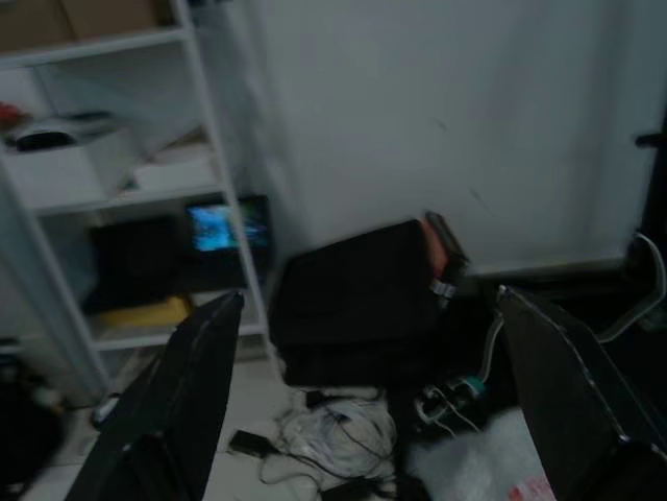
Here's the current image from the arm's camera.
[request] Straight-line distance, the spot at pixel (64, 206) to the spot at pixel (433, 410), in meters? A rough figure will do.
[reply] 1.05 m.
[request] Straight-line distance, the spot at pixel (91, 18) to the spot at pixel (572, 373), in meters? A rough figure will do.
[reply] 1.12 m.
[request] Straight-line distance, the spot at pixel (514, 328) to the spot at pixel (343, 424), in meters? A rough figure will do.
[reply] 1.10 m.
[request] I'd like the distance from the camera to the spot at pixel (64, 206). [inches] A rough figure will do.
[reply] 41 in.
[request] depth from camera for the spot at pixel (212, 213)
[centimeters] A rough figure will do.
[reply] 130 cm.
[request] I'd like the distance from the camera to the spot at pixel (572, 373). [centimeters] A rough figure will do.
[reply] 8 cm.
